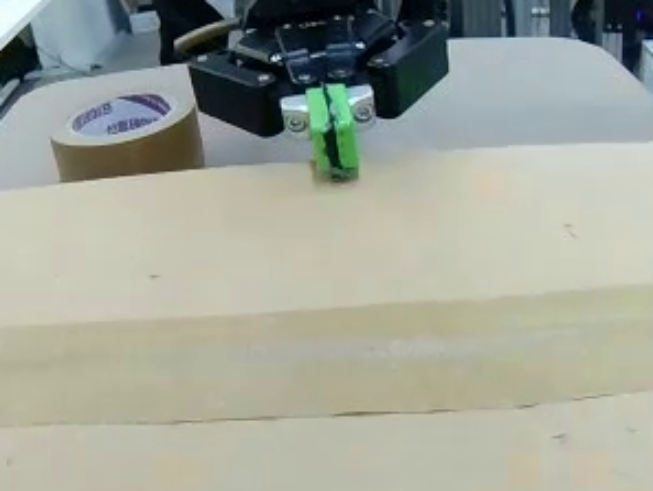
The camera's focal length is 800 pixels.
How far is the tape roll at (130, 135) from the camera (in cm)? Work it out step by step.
True size ≈ 10.4 cm
Opposite edges: (51, 144), (198, 127)
Apparent size = √((198 - 51)² + (144 - 127)²) = 148 px
Depth = focal length · true size / apparent size = 800 · 10.4 / 148 = 56.2 cm
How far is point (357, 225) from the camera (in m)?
0.27
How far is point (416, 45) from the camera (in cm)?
33.0
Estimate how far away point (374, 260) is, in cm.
24.3
